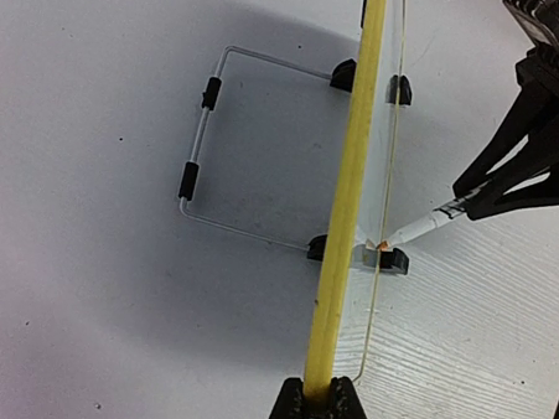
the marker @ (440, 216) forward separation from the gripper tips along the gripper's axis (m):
0.13
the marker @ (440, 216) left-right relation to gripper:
right
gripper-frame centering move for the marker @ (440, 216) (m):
right: 0.07; down: 0.03
